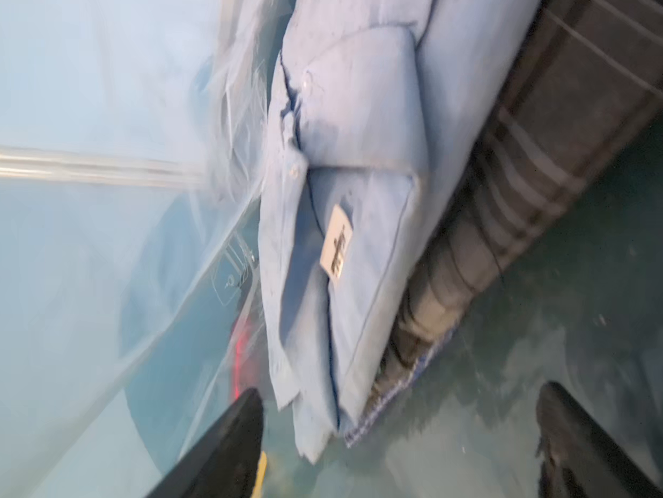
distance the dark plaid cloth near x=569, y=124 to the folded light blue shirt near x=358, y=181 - 0.07 m
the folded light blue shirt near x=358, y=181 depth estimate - 0.13 m
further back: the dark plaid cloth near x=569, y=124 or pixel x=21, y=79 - Pixel x=21, y=79
